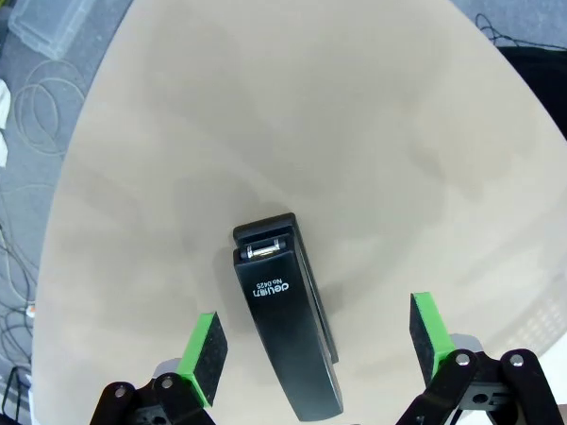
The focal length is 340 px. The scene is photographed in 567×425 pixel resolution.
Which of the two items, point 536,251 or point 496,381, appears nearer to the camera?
point 496,381

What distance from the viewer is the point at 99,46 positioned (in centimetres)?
91.8

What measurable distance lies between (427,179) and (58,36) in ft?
4.07

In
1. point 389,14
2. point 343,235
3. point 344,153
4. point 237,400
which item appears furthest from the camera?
point 237,400

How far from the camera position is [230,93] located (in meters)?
0.14

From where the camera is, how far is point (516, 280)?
0.665 ft

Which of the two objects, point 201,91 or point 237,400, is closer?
point 201,91

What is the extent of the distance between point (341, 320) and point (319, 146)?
114 millimetres

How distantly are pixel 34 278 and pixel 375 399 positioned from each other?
165.6 centimetres

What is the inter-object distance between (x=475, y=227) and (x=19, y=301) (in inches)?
78.21

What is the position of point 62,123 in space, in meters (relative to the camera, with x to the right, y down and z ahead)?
(-0.787, -0.317, 1.018)

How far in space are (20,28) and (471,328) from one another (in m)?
1.45

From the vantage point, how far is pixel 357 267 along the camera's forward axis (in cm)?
18.9

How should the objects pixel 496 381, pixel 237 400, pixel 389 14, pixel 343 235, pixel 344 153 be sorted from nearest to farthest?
pixel 496 381 < pixel 389 14 < pixel 344 153 < pixel 343 235 < pixel 237 400

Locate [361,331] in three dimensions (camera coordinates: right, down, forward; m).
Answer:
(0.052, 0.079, 0.215)

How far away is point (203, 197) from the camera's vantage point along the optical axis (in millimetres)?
167

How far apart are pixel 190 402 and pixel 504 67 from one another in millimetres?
195

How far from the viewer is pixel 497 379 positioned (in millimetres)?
76

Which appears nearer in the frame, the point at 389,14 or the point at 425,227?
the point at 389,14

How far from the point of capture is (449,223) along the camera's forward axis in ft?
0.58

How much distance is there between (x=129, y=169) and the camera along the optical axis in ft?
0.52

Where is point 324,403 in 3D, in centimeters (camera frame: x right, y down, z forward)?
(2.2, 10.5, 16.7)

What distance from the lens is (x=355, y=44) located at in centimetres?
13.5
